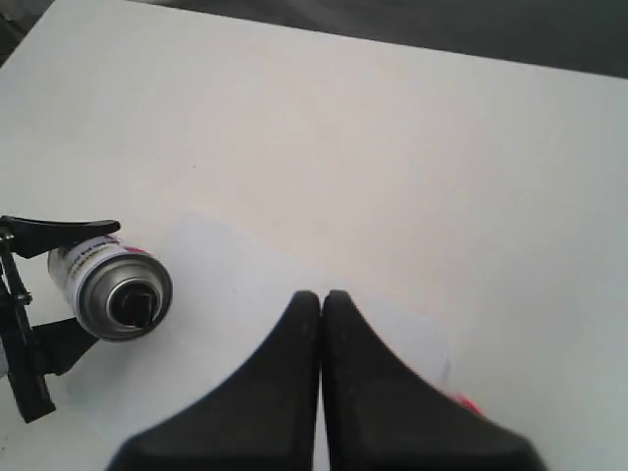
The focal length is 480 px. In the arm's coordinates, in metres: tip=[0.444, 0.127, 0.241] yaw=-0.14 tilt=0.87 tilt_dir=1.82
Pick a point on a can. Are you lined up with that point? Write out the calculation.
Can: at (116, 287)
Where the gripper would land if lowered straight down: (459, 409)
Gap right in the picture ≈ -0.196 m
Gap up in the picture ≈ 0.069 m
Picture right, in the arm's axes = (cos(yaw), sin(yaw)) = (cos(-0.14), sin(-0.14)) = (0.990, -0.140)
Picture up, in the arm's axes = (-sin(yaw), cos(yaw)) = (0.140, 0.990)
Move = gap right × picture right + gap up × picture up = -0.196 × (0.990, -0.140) + 0.069 × (0.140, 0.990) = (-0.184, 0.096) m
Target = tip + move = (0.444, 0.127) + (-0.184, 0.096) = (0.260, 0.223) m
Distance to move = √((-0.184)² + 0.096²) = 0.208 m
Lined up (within 0.02 m)? 0.208 ≥ 0.02, so no
